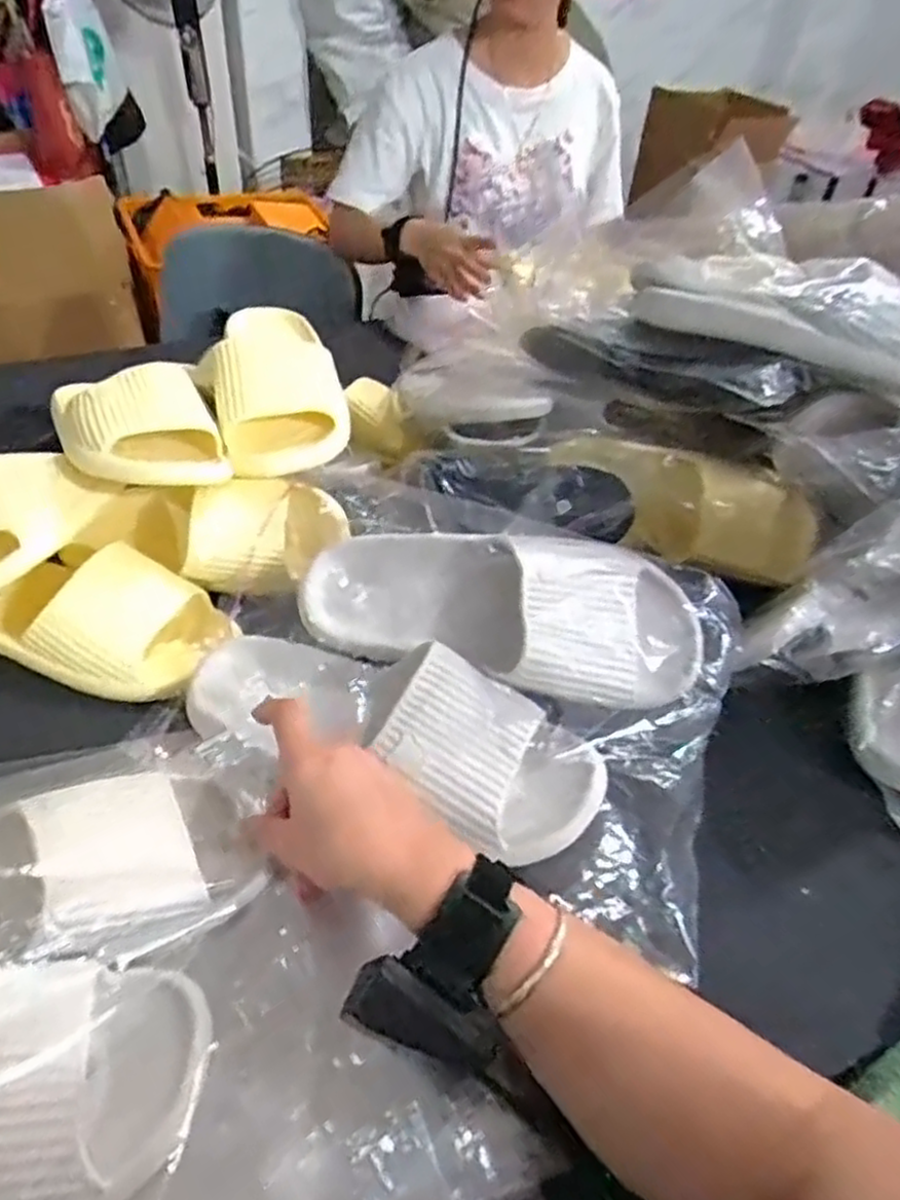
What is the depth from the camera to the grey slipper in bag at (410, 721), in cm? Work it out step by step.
Edge pixels: (214, 651), (601, 808)
Real size across the view ≈ 27.3 cm
Size in the image = √((601 - 214)² + (808 - 651)²) = 418 px
Focal length ≈ 750 px
Distance from the camera = focal length × real size / size in the image = 750 × 27.3 / 418 = 49.0 cm
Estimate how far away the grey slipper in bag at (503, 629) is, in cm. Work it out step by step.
Edge pixels: (309, 567), (703, 644)
Real size across the view ≈ 27.4 cm
Size in the image = √((703 - 309)² + (644 - 567)²) = 401 px
Distance from the camera = focal length × real size / size in the image = 750 × 27.4 / 401 = 51.2 cm
